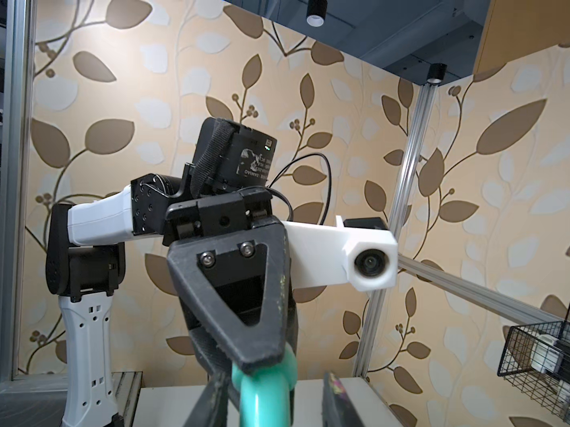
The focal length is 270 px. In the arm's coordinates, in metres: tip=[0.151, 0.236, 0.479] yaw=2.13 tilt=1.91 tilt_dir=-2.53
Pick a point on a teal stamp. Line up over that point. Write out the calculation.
Teal stamp: pixel (263, 417)
Spot straight below the gripper: (274, 404)
Offset right in the image ≈ -0.004 m
Offset up in the image ≈ -0.003 m
Image right, in the arm's axes = (cos(yaw), sin(yaw)) = (cos(2.13), sin(2.13)) = (-0.531, 0.848)
Image up, in the arm's axes = (-sin(yaw), cos(yaw)) = (-0.848, -0.531)
Move = offset right × image right + offset up × image up = -0.004 × (-0.531, 0.848) + (-0.003) × (-0.848, -0.531) = (0.005, -0.002) m
New position = tip + move = (0.151, 0.236) + (0.005, -0.002) = (0.156, 0.234) m
Length of the move = √(0.005² + (-0.002)²) = 0.005 m
Lined up already (within 0.02 m)? 0.005 < 0.02, so yes
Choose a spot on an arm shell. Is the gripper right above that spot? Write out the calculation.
Arm shell: pixel (87, 334)
Spot straight below the gripper: (274, 404)
Offset right in the image ≈ -0.271 m
Offset up in the image ≈ 0.310 m
Image right, in the arm's axes = (cos(yaw), sin(yaw)) = (cos(2.13), sin(2.13)) = (-0.531, 0.848)
Image up, in the arm's axes = (-sin(yaw), cos(yaw)) = (-0.848, -0.531)
Move = offset right × image right + offset up × image up = -0.271 × (-0.531, 0.848) + 0.310 × (-0.848, -0.531) = (-0.119, -0.394) m
New position = tip + move = (0.151, 0.236) + (-0.119, -0.394) = (0.032, -0.158) m
Length of the move = √((-0.119)² + (-0.394)²) = 0.412 m
Lined up (within 0.02 m)? 0.412 ≥ 0.02, so no
